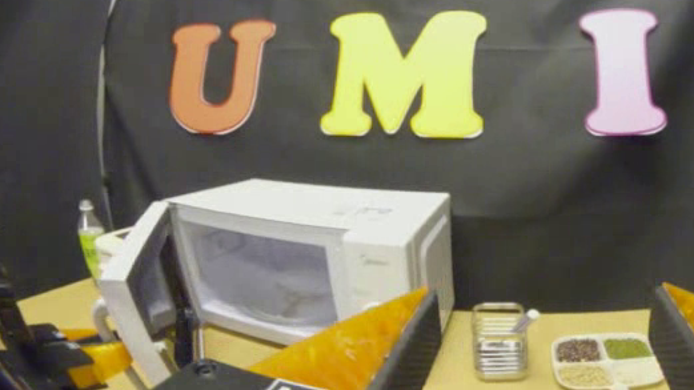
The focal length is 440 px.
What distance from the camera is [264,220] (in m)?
0.581

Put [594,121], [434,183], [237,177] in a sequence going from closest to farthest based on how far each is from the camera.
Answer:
[594,121] → [434,183] → [237,177]

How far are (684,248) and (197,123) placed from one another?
1.156 metres

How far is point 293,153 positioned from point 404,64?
0.331 meters

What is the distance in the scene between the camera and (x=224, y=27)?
0.971m

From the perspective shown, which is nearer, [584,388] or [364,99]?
[584,388]

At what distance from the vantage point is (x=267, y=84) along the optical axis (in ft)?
3.165

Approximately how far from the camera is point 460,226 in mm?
817

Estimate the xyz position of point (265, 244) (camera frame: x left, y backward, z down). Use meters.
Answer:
(0.125, -0.628, 0.083)

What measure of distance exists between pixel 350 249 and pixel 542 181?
446mm

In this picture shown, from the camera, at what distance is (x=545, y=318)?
0.651 m

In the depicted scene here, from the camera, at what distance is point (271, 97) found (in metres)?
0.967

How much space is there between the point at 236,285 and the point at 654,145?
806 millimetres

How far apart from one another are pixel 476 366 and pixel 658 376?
0.239 m

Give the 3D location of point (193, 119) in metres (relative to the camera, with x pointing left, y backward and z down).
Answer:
(0.411, -1.045, -0.191)

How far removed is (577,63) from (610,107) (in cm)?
12.0

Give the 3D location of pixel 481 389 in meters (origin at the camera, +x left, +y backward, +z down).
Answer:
(-0.143, -0.491, 0.293)

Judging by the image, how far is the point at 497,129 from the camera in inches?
30.49

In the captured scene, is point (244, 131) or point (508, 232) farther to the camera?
point (244, 131)

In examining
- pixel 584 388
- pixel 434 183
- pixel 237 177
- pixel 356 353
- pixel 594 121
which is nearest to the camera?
pixel 356 353

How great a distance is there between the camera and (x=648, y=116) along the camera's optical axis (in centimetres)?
63.7

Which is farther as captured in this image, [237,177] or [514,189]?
[237,177]

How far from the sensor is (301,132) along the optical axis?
0.949 metres
